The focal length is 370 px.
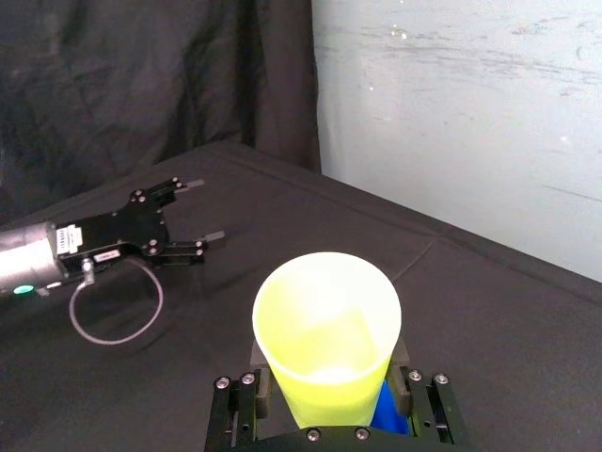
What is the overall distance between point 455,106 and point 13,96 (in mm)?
783

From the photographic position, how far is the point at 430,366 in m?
0.340

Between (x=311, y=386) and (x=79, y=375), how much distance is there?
345mm

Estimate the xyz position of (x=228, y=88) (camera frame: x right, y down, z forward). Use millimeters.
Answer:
(-168, -313, 808)

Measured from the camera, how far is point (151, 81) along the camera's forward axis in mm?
721

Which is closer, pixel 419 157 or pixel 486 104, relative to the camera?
pixel 486 104

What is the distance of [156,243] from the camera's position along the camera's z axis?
0.351m

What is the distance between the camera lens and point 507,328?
36.4 cm

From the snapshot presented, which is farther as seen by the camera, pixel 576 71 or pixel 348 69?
pixel 348 69

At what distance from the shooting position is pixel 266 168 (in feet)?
2.347

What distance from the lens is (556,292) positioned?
0.392 m

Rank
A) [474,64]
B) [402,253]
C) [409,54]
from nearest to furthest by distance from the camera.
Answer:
[402,253], [474,64], [409,54]

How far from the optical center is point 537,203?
66.6cm

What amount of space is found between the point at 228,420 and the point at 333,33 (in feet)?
2.872

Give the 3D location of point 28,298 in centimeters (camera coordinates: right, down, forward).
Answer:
(-36.2, 8.8, 48.1)

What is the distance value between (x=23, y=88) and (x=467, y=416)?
0.796 metres

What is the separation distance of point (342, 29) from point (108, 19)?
18.38 inches

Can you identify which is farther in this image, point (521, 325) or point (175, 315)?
point (175, 315)

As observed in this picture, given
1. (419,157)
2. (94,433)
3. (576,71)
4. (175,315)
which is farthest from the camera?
(419,157)

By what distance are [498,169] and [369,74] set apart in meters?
0.342

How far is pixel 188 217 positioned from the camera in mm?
599

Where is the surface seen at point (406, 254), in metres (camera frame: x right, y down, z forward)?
(0.129, 0.029, 0.469)

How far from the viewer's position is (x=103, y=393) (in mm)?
355
